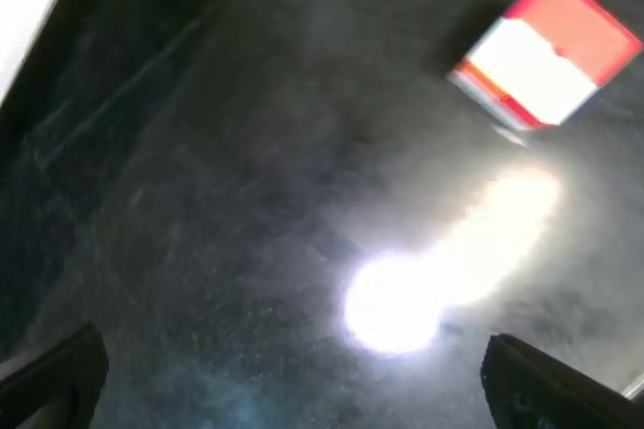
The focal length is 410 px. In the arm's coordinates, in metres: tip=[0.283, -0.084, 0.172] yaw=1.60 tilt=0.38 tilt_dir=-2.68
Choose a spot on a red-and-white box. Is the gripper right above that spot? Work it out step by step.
Red-and-white box: pixel (544, 57)
Spot straight below the gripper: (345, 218)
Gap right in the picture ~ 0.094 m
Gap up in the picture ~ 0.090 m
Picture right, in the arm's axes = (cos(yaw), sin(yaw)) = (cos(1.60), sin(1.60)) = (-0.029, 1.000)
Picture up, in the arm's axes = (-sin(yaw), cos(yaw)) = (-1.000, -0.029)
Move = gap right * picture right + gap up * picture up = 0.094 * (-0.029, 1.000) + 0.090 * (-1.000, -0.029) = (-0.093, 0.091) m
Goal = tip + move = (0.283, -0.084) + (-0.093, 0.091) = (0.190, 0.007) m
Length of the move = sqrt((-0.093)**2 + 0.091**2) = 0.130 m
Lined up (within 0.02 m)? 0.130 >= 0.02, so no
